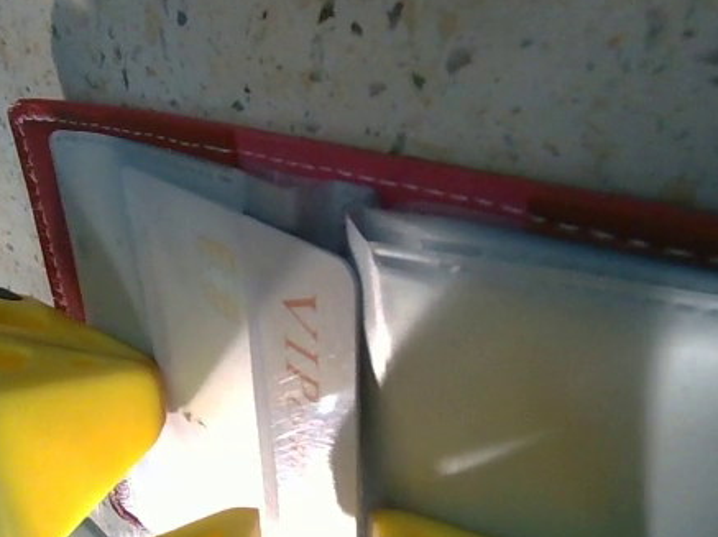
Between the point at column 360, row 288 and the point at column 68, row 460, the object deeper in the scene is the point at column 68, row 460.
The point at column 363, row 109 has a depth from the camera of 72 mm.
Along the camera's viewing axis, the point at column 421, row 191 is 69 mm out.
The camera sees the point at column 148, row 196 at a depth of 98 mm.
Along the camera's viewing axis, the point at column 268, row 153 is 82 mm out.
